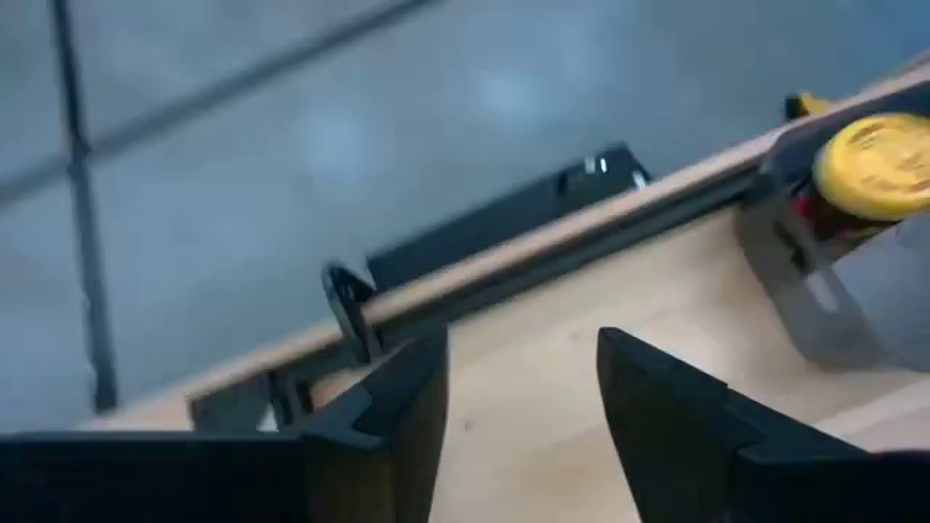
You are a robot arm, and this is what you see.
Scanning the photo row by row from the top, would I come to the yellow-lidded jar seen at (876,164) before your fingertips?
yes
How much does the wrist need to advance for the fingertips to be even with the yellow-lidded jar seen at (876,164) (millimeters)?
116
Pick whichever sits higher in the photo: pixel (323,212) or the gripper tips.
pixel (323,212)
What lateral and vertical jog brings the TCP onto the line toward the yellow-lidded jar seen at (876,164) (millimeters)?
172 to the right, 27 up
